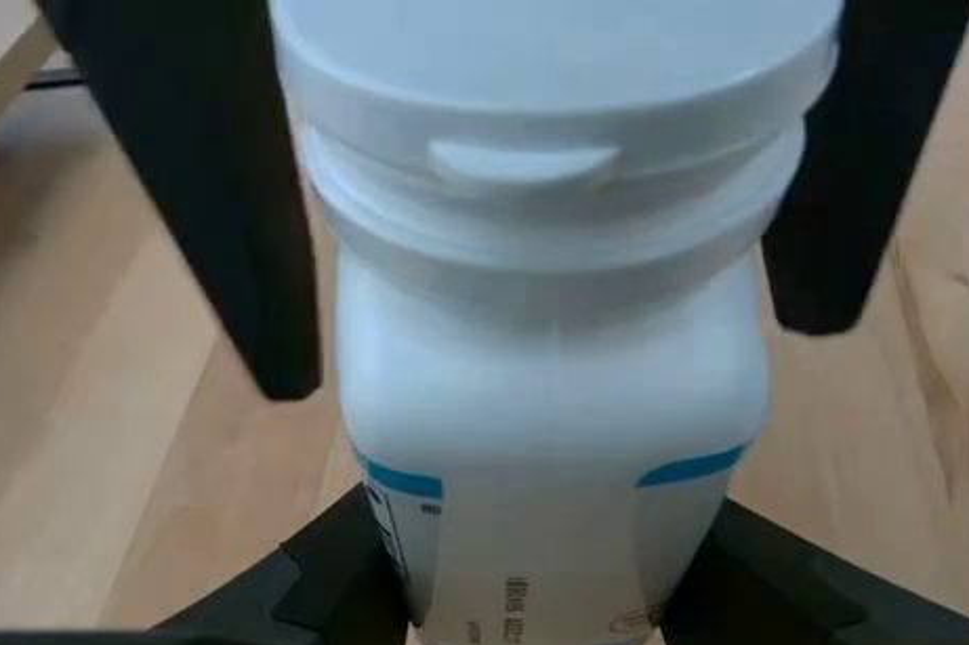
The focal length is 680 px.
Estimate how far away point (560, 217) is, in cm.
4.5
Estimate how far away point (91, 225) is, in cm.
24.9
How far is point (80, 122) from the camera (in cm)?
29.4
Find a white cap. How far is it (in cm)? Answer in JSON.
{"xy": [497, 93], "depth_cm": 4.0}
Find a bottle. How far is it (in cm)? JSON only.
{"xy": [553, 139], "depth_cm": 4.1}
